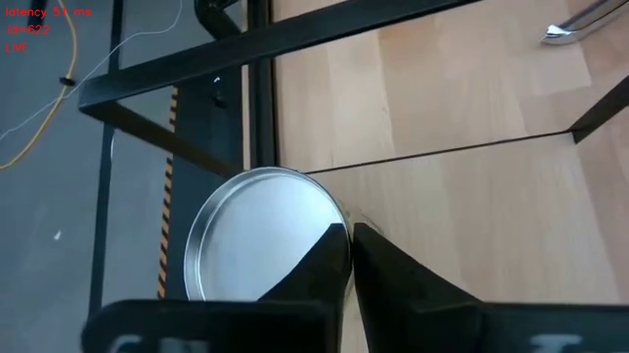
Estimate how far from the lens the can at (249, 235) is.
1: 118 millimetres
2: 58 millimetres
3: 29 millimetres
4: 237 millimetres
1
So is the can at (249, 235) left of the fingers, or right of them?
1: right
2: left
2
